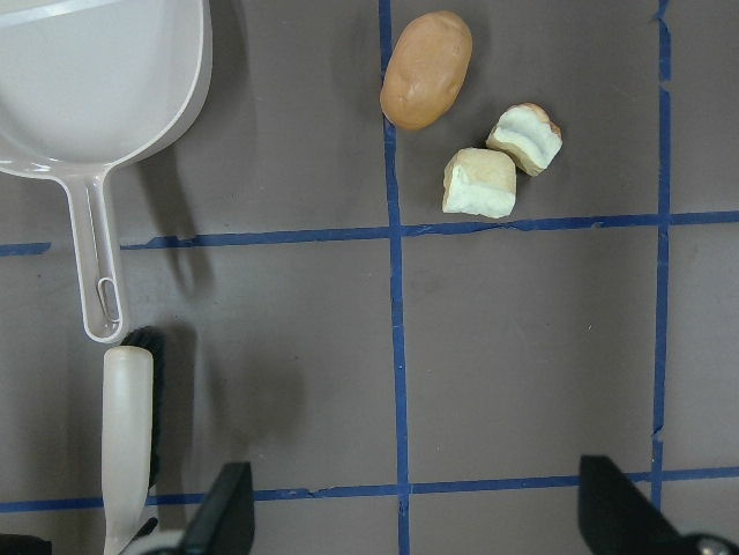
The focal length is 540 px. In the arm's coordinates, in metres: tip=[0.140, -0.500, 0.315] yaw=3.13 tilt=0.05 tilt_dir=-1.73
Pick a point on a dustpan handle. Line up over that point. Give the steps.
Dustpan handle: at (94, 224)
Spot straight below the gripper: (384, 321)
Offset right in the picture: about -0.214 m
Offset up in the picture: about 0.089 m
Picture right, in the arm's axes = (cos(yaw), sin(yaw)) = (cos(3.13), sin(3.13)) = (-1.000, 0.012)
Picture up, in the arm's axes = (-sin(yaw), cos(yaw)) = (-0.012, -1.000)
Move = offset right * picture right + offset up * picture up = -0.214 * (-1.000, 0.012) + 0.089 * (-0.012, -1.000) = (0.213, -0.092) m
New position = tip + move = (0.140, -0.500) + (0.213, -0.092) = (0.353, -0.592) m
Length of the move = sqrt(0.213^2 + (-0.092)^2) = 0.232 m
Lined up before the move (within 0.02 m)? 0.232 >= 0.02, so no
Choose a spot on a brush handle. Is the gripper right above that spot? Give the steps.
Brush handle: at (129, 364)
Spot straight below the gripper: (384, 321)
Offset right in the picture: about -0.203 m
Offset up in the picture: about -0.020 m
Picture right, in the arm's axes = (cos(yaw), sin(yaw)) = (cos(3.13), sin(3.13)) = (-1.000, 0.012)
Picture up, in the arm's axes = (-sin(yaw), cos(yaw)) = (-0.012, -1.000)
Move = offset right * picture right + offset up * picture up = -0.203 * (-1.000, 0.012) + (-0.020) * (-0.012, -1.000) = (0.203, 0.018) m
New position = tip + move = (0.140, -0.500) + (0.203, 0.018) = (0.343, -0.482) m
Length of the move = sqrt(0.203^2 + 0.018^2) = 0.204 m
Lined up (within 0.02 m)? 0.204 >= 0.02, so no
